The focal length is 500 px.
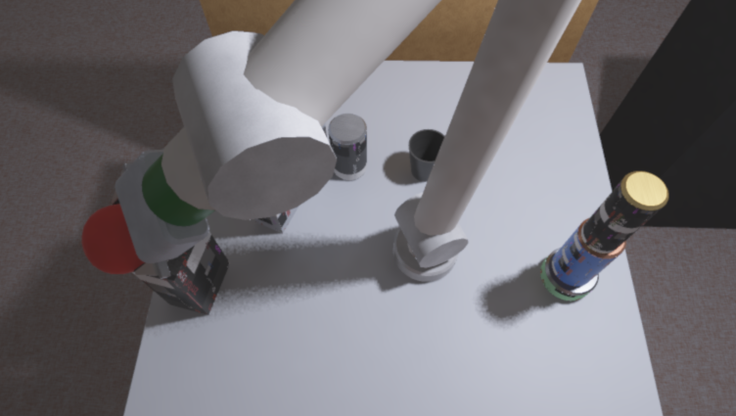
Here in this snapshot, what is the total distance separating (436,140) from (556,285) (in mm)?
320

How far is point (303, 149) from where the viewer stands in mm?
297

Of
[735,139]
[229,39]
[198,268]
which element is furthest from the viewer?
[735,139]

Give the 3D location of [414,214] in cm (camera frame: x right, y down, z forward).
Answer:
(7.0, 1.0, 76.1)

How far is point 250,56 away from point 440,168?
0.36 metres

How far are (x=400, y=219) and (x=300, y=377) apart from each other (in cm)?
28.9

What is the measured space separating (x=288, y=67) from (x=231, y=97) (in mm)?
38

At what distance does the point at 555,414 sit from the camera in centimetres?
74.7

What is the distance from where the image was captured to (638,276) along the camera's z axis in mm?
1656

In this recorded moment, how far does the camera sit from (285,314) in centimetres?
81.7

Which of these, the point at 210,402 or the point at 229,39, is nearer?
the point at 229,39

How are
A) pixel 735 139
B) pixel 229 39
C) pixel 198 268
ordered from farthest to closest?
pixel 735 139 > pixel 198 268 > pixel 229 39

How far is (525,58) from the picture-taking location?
452mm

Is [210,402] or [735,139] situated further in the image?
[735,139]

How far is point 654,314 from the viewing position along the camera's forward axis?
1.60 m

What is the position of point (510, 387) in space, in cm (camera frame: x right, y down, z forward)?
(21.6, 27.2, 76.5)

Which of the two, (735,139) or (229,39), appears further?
(735,139)

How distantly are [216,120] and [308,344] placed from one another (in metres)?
0.57

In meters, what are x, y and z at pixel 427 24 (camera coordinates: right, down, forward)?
(0.128, -0.398, 1.096)

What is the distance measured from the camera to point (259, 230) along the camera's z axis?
0.89m

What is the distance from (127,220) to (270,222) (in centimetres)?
44.5

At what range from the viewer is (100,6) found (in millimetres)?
2276

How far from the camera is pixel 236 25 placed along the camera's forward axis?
3.641ft
